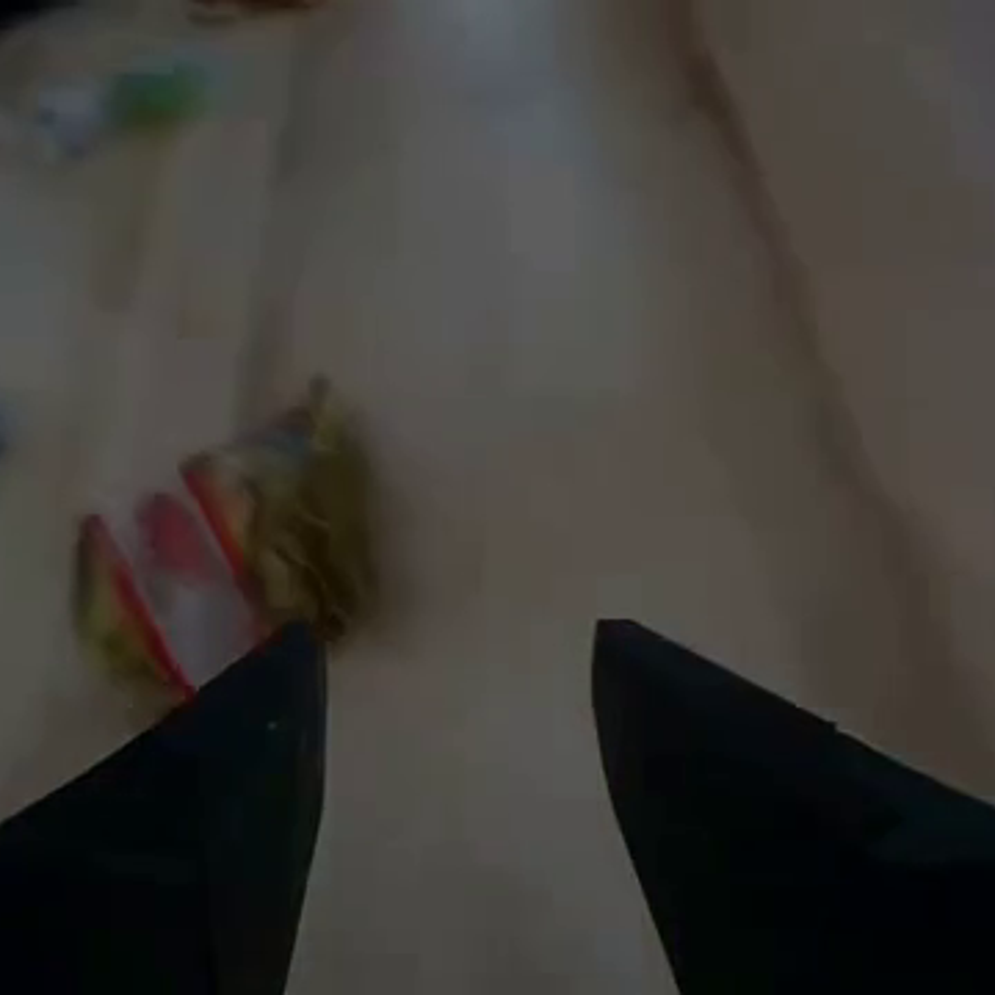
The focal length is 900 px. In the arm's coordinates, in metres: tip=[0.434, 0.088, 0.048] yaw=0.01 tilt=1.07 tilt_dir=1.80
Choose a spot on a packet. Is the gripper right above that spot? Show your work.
Packet: at (228, 554)
Going straight down, the gripper lands at: (569, 806)
Gap right in the image ≈ -0.063 m
Gap up in the image ≈ 0.058 m
Image right, in the arm's axes = (cos(yaw), sin(yaw)) = (cos(0.01), sin(0.01)) = (1.000, 0.010)
Image up, in the arm's axes = (-sin(yaw), cos(yaw)) = (-0.010, 1.000)
Move = gap right × image right + gap up × image up = -0.063 × (1.000, 0.010) + 0.058 × (-0.010, 1.000) = (-0.064, 0.057) m
Target = tip + move = (0.434, 0.088) + (-0.064, 0.057) = (0.370, 0.145) m
Distance to move = √((-0.064)² + 0.057²) = 0.086 m
Lined up (within 0.02 m)? 0.086 ≥ 0.02, so no
